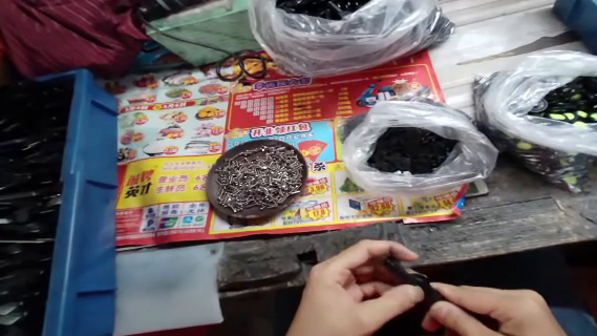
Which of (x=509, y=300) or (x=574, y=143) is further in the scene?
(x=574, y=143)

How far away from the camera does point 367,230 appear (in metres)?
0.329

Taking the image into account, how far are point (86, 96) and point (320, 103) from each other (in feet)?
0.943

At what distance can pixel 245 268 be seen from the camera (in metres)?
0.352

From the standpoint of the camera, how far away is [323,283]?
26.1 centimetres

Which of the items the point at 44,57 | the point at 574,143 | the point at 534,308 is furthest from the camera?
the point at 44,57

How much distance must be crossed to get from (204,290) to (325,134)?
0.249 meters

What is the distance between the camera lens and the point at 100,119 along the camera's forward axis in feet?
1.543

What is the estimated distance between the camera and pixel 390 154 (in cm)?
34.4

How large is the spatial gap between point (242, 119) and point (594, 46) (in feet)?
1.533

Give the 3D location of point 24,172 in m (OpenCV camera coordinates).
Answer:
(-0.296, 0.002, 0.423)

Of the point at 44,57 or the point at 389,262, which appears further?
the point at 44,57

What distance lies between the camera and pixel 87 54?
45.6 cm

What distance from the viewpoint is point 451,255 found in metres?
0.312

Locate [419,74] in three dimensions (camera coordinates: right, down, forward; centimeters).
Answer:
(15.9, -16.2, 39.9)

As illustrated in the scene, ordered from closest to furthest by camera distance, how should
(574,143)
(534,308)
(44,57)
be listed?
(534,308)
(574,143)
(44,57)

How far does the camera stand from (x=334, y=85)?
1.407 ft

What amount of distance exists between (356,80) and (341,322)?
0.348 metres

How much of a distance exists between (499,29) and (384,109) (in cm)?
26.1

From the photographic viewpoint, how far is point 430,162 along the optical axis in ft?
1.076

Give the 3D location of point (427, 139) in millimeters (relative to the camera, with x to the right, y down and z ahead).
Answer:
(137, -39, 331)

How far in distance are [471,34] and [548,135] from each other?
25.0 cm
